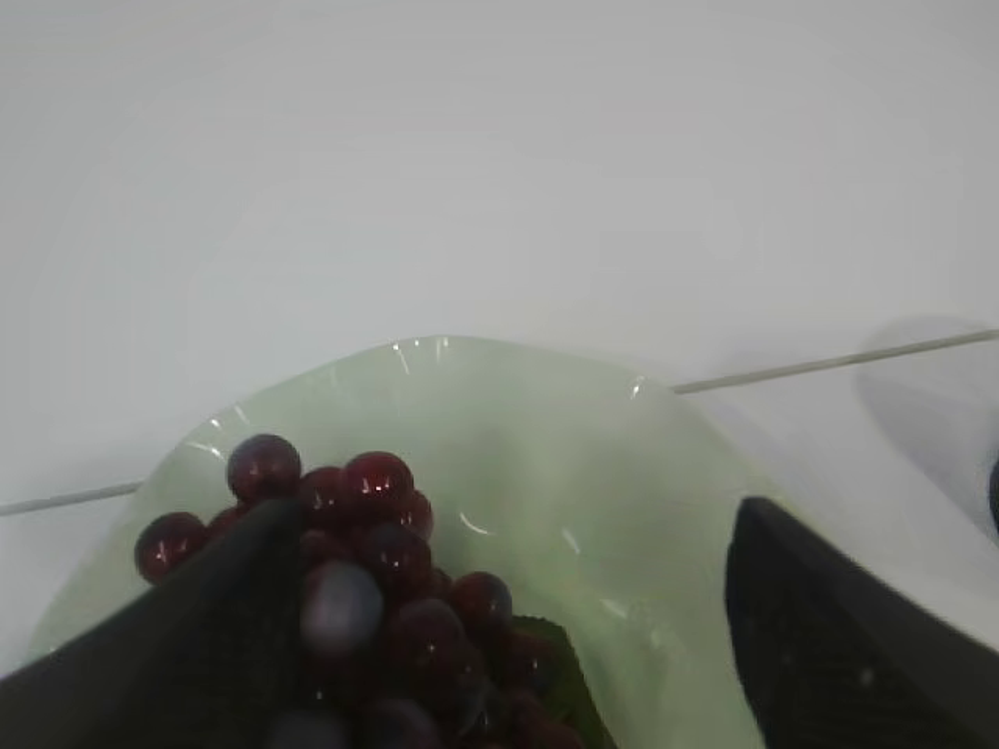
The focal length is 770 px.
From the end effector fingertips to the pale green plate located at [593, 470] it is 0.14 metres.
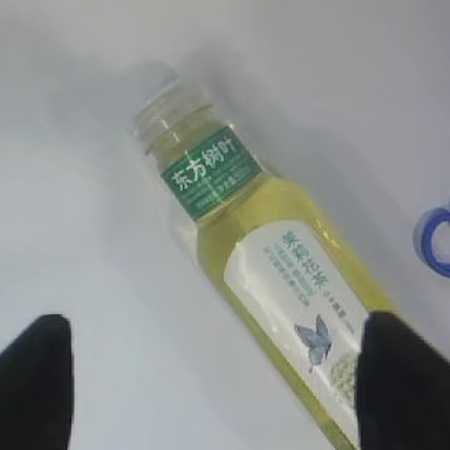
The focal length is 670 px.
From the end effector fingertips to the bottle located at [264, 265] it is 0.17 metres.
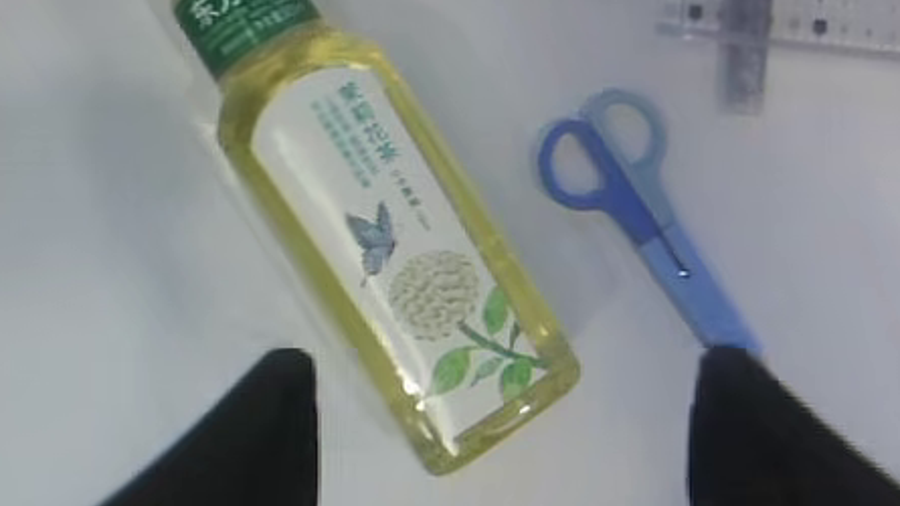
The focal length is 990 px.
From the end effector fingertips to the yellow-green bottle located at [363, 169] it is 0.19 metres.
